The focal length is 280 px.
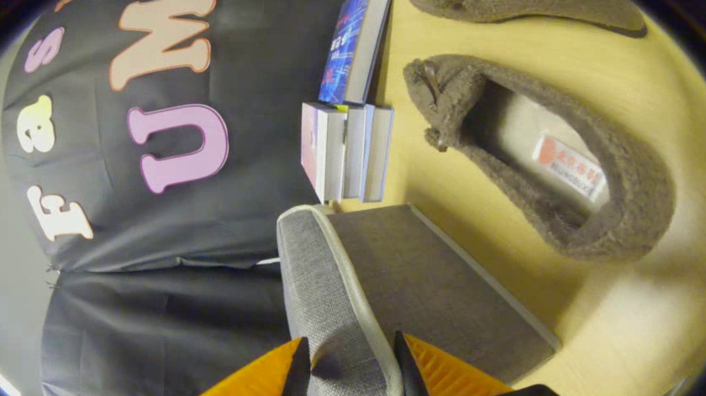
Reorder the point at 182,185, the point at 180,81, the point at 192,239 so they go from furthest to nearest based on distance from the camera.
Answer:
the point at 192,239 > the point at 182,185 > the point at 180,81

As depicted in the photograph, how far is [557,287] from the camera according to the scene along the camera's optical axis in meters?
0.155

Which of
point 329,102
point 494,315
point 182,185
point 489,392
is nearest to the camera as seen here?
point 489,392

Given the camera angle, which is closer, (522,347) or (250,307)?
(522,347)

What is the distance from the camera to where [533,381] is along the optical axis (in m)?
0.149

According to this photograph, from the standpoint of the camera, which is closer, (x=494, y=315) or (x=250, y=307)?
(x=494, y=315)

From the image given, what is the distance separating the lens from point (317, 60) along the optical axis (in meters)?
0.690

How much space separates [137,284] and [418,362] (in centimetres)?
107.1

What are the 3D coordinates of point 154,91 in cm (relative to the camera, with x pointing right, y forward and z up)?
(-55.8, 57.9, 37.9)

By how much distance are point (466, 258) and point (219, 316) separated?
0.801 meters

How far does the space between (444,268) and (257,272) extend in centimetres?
83.4

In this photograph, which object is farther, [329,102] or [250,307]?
[250,307]

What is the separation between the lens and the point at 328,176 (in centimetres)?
42.1

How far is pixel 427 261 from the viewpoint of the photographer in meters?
0.234

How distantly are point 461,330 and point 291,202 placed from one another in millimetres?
825

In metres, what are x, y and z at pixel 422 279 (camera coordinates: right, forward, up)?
(0.057, 0.208, -0.075)

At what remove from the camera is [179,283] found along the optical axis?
79.2 cm

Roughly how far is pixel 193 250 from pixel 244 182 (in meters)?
0.373

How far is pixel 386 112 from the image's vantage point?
15.01 inches

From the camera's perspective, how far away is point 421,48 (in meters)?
0.296

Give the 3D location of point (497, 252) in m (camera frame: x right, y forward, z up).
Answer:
(0.132, 0.223, -0.054)

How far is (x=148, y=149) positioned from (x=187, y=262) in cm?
49.7

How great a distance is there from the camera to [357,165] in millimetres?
421
